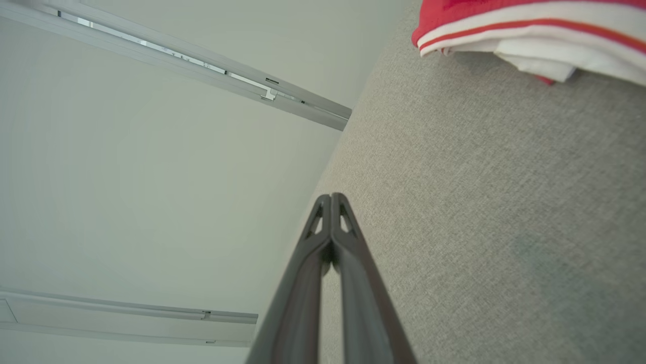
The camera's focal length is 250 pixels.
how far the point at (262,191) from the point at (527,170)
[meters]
0.72 meters
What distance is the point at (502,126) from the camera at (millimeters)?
143 millimeters
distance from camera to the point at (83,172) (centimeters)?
65 centimeters
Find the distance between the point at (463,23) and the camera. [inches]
6 inches
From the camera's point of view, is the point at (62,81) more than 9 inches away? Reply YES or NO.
YES
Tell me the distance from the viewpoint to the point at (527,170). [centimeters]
13 centimeters
